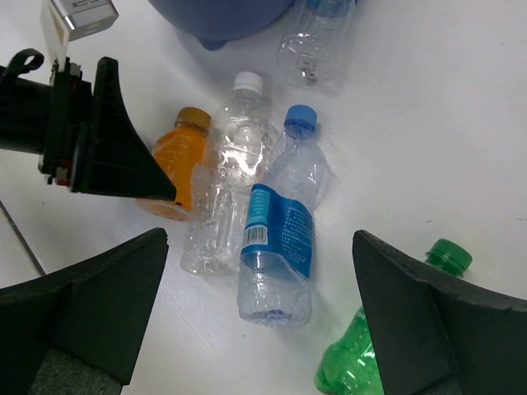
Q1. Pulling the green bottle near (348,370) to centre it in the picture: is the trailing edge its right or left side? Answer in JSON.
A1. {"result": "right"}

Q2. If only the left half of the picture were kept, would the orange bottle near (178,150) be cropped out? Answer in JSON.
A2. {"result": "no"}

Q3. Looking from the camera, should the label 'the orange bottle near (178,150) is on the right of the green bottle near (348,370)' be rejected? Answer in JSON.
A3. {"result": "yes"}

